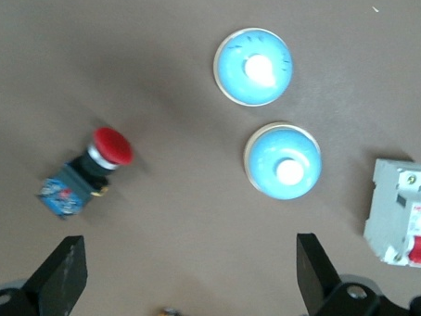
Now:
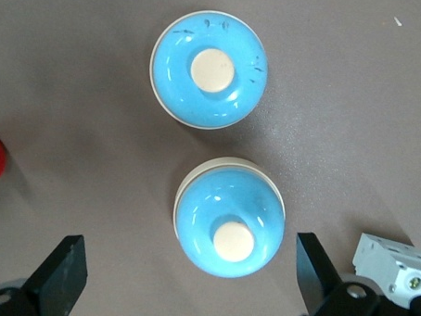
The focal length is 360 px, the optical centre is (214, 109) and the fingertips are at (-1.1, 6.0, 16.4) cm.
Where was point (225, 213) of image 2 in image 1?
[280, 157]
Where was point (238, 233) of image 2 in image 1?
[292, 168]
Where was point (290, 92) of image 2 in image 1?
[309, 71]
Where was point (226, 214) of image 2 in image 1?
[281, 158]
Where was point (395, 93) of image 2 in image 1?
[382, 58]
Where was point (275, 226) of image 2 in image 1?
[315, 162]
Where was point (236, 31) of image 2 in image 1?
[268, 40]
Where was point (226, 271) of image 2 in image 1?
[288, 195]
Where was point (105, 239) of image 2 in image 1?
[201, 190]
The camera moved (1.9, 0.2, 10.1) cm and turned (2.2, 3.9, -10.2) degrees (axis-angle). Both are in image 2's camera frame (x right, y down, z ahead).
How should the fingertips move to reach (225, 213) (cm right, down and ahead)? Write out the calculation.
Same point in image 1: (280, 157)
Lens distortion: small
Without the rotation = (280, 157) rotated by (-2.2, -3.9, 10.2) degrees = (245, 179)
Disparity in y = 179 - 213 = -34 px
Pixels from centre = 179 - 109 = 70 px
Depth = (focal length * move down - pixels from centre * move ahead) / disparity = (360 * 0.2 - 70 * 10.1) / (-34) = (72 - 707) / (-34) = -635 / (-34) = 18.7 cm
Right of the camera = (x - centre x) * depth / focal length = (225 - 214) * 18.7 / 360 = 0.6 cm
Down from the camera = (y - centre y) * depth / focal length = (213 - 109) * 18.7 / 360 = 5.4 cm
From the fingertips = (right, down, depth) - fingertips = (0.6, 5.4, 18.7) - (-1.1, 6.0, 16.4) = (1.7, -0.6, 2.3) cm
Would the fingertips close on that exact spot? no
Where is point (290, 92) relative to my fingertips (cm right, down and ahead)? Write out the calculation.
Same point in image 1: (309, 71)
Lens distortion: small
Without the rotation = (309, 71) rotated by (-2.2, -3.9, 10.2) degrees = (287, 100)
Disparity in y = 100 - 92 = 8 px, too small to triangulate
Depth: about 20.7 cm
Right of the camera = (x - centre x) * depth / focal length = (290 - 214) * 20.7 / 360 = 4.4 cm
Down from the camera = (y - centre y) * depth / focal length = (92 - 109) * 20.7 / 360 = -1.0 cm
From the fingertips = (right, down, depth) - fingertips = (4.4, -1.0, 20.7) - (-1.1, 6.0, 16.4) = (5.5, -7.0, 4.3) cm
Would the fingertips close on that exact spot? no
